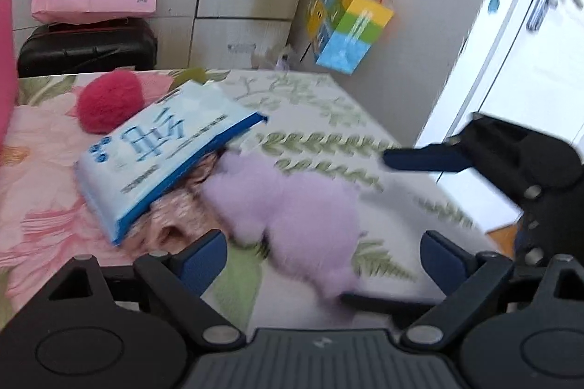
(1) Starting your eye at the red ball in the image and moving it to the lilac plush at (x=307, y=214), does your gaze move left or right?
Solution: right
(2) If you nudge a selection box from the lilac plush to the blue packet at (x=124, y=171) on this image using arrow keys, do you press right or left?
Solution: left
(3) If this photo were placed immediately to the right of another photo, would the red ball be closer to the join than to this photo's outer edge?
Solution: yes
